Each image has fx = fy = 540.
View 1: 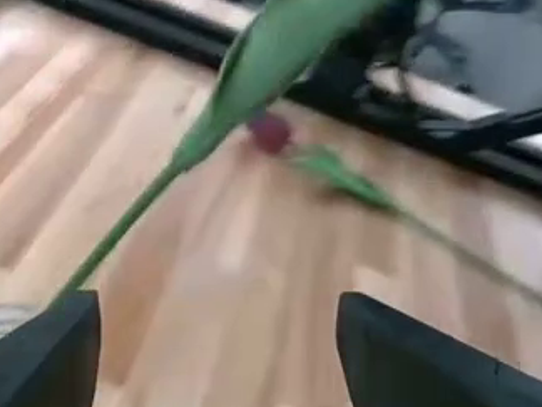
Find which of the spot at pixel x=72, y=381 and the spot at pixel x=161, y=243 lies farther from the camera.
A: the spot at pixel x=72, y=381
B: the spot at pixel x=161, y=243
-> B: the spot at pixel x=161, y=243
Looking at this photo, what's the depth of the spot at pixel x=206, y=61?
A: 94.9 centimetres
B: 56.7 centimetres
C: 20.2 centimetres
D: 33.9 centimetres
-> B: 56.7 centimetres
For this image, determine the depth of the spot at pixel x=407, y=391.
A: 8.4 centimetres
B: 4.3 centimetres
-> A: 8.4 centimetres
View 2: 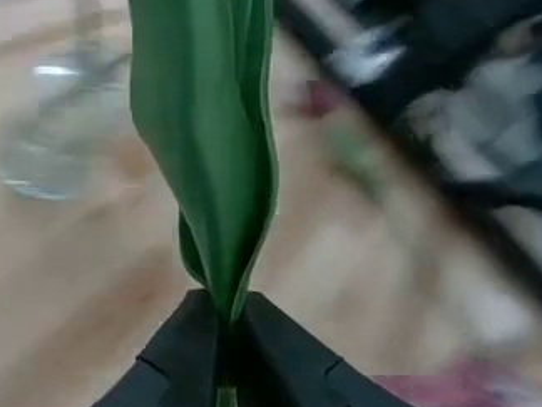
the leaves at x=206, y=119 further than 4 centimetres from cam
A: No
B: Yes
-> B: Yes
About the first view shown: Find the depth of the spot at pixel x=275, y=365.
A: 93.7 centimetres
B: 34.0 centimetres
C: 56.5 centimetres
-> B: 34.0 centimetres
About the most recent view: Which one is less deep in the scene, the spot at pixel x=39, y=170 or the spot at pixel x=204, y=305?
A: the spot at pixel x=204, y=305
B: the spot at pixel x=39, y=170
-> A: the spot at pixel x=204, y=305
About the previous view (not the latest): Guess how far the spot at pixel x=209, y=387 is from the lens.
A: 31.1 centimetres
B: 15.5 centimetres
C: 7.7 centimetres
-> A: 31.1 centimetres
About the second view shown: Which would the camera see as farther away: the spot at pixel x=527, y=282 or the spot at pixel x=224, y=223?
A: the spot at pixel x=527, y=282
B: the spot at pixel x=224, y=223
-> A: the spot at pixel x=527, y=282
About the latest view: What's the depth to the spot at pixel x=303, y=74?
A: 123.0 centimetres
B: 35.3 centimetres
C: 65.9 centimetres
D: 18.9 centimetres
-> C: 65.9 centimetres
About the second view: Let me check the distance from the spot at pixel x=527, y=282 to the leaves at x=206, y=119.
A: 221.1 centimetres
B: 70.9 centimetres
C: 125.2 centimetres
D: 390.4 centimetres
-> B: 70.9 centimetres
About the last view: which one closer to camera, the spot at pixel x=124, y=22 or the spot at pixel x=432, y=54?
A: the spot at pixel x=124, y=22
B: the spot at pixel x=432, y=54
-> A: the spot at pixel x=124, y=22
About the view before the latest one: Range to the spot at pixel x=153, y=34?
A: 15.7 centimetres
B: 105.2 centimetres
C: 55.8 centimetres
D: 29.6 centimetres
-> C: 55.8 centimetres
